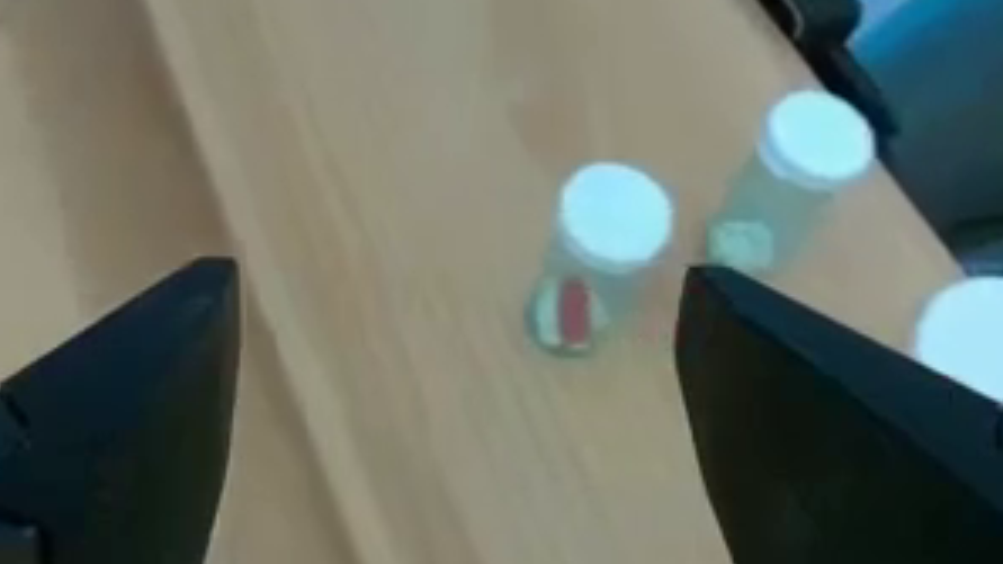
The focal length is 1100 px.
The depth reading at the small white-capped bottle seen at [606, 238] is 25 centimetres.
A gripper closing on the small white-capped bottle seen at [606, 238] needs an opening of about 2 centimetres.
